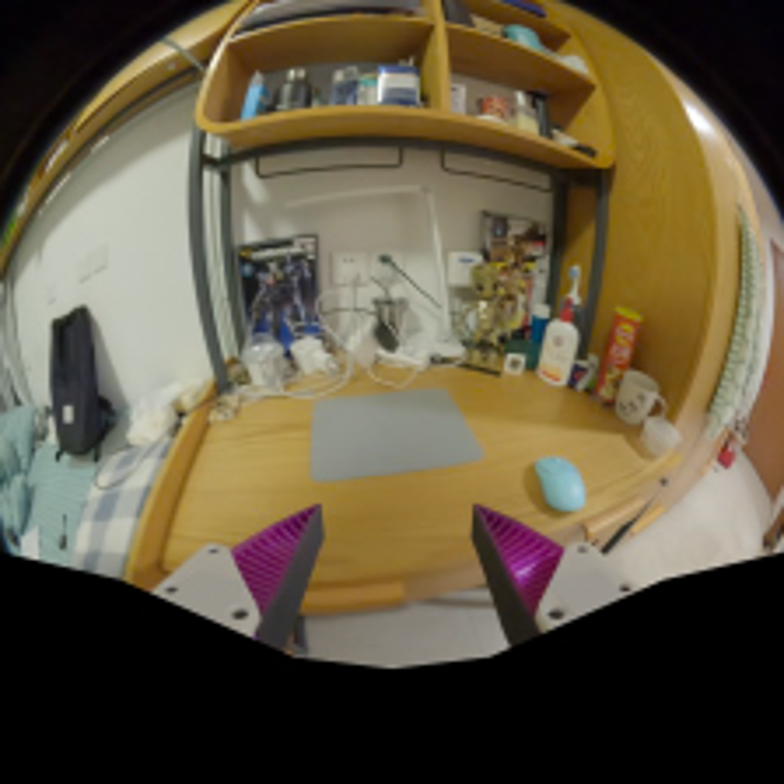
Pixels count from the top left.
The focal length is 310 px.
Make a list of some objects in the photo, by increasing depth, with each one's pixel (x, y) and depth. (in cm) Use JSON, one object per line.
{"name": "blue computer mouse", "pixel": [561, 481], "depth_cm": 36.1}
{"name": "white mug", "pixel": [635, 397], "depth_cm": 46.9}
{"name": "gray mouse pad", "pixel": [379, 432], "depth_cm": 51.1}
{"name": "red snack canister", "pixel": [617, 355], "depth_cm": 51.4}
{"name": "white pump bottle", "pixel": [558, 355], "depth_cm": 59.6}
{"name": "white desk lamp", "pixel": [446, 344], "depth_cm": 77.3}

